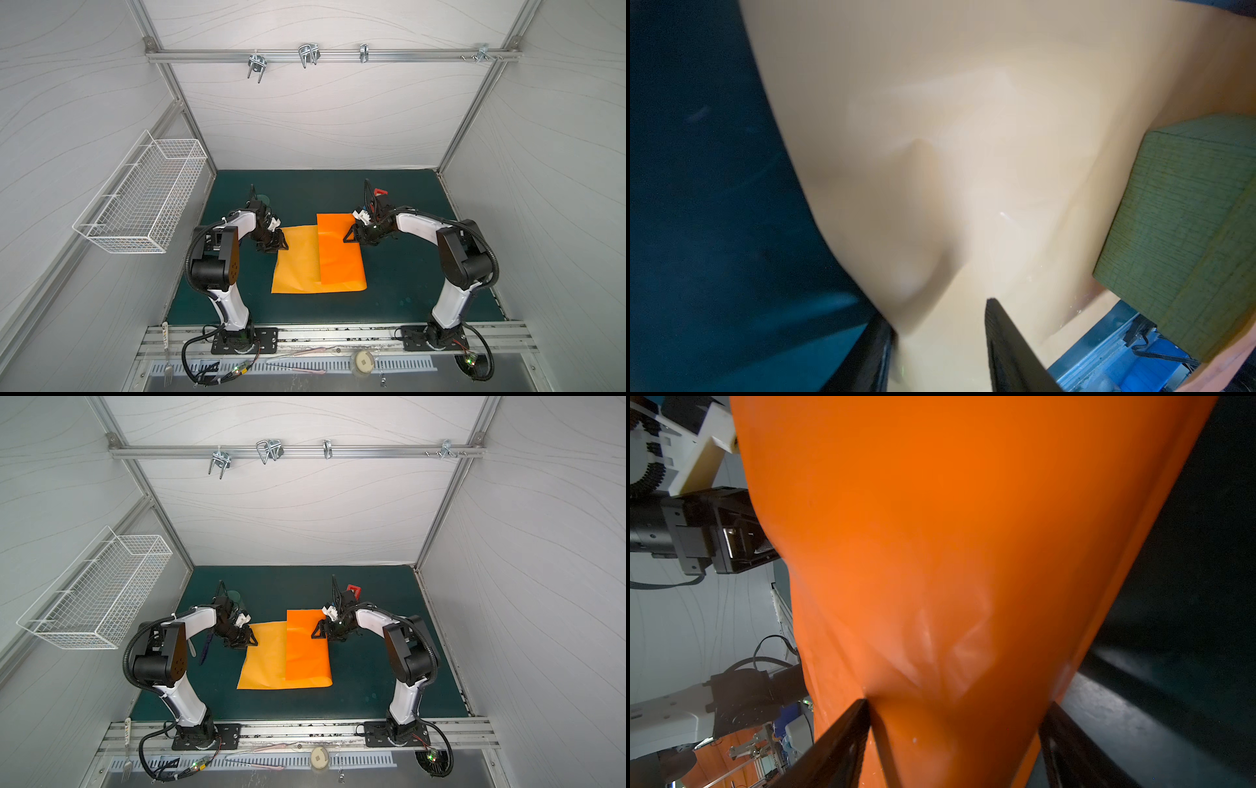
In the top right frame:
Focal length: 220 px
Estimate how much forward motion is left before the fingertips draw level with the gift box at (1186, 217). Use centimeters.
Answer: The gift box at (1186, 217) is 4.7 centimeters ahead.
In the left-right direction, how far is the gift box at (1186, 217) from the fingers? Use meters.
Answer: 0.146 meters to the right, more or less.
